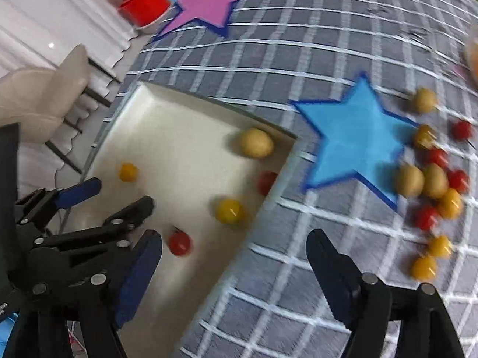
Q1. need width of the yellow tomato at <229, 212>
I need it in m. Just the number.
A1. 0.025

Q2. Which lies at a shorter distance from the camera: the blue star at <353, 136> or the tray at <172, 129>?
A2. blue star

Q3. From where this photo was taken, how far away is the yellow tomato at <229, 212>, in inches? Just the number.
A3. 7.0

